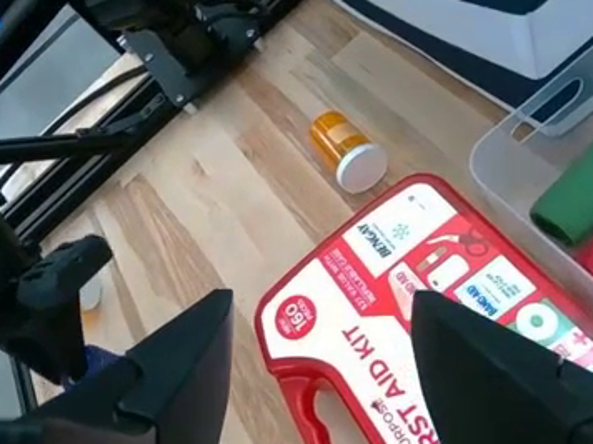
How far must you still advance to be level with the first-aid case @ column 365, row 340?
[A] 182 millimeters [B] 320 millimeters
[A]
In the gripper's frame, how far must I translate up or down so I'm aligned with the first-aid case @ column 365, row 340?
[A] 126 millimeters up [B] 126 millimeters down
[B]
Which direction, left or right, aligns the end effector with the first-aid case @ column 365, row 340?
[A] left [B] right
[B]
